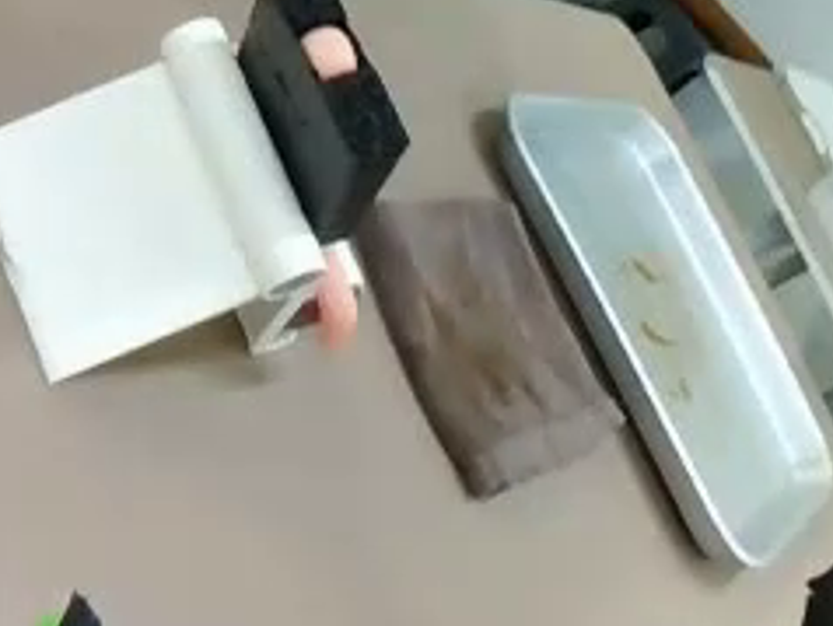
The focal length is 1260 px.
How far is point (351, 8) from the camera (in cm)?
79.1
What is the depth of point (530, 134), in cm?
88.5
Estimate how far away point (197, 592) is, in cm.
46.3
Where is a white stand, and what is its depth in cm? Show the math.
Position in the image: (141, 211)
Edges: (16, 285), (276, 164)
Apparent span = √((276 − 16)² + (285 − 164)²) = 287 px
Real span ≈ 10.9 cm
Distance from the camera = focal length × real span ÷ apparent span = 1260 × 10.9 ÷ 287 = 47.9 cm
